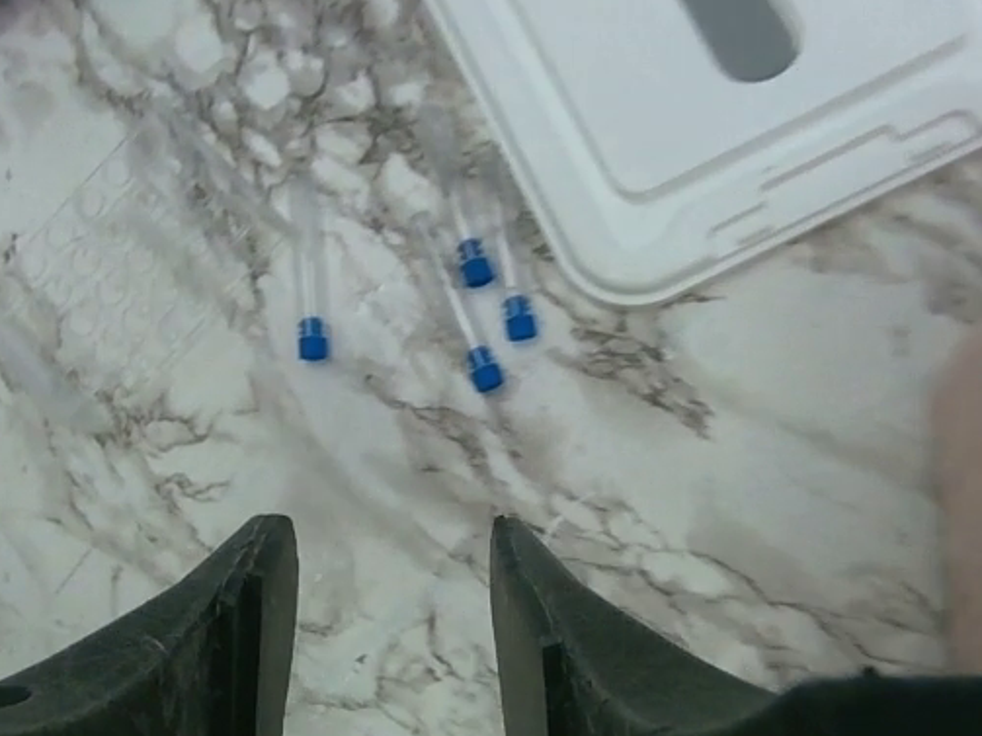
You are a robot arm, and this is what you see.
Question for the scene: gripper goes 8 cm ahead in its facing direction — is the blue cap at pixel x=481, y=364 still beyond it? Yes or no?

yes

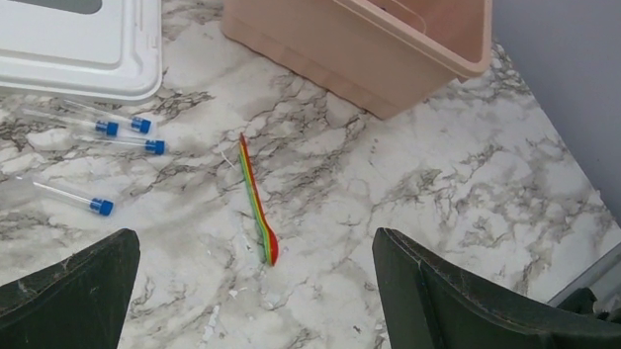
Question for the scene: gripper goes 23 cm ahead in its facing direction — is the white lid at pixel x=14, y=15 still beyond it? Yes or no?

yes

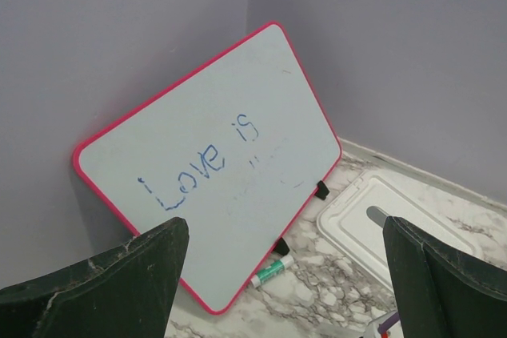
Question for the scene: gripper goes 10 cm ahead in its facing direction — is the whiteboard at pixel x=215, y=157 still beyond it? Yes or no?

yes

